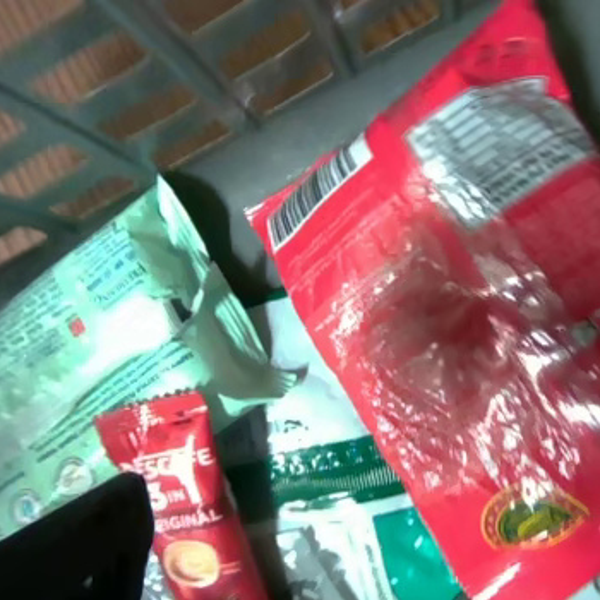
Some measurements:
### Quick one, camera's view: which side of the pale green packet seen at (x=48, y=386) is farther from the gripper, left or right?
left

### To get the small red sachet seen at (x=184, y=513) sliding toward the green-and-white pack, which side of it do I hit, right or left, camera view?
left

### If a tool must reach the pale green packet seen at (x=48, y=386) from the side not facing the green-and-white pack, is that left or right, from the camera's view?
left

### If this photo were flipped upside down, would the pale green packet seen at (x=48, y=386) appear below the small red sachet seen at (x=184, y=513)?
yes

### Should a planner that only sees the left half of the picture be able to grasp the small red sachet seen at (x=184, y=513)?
yes

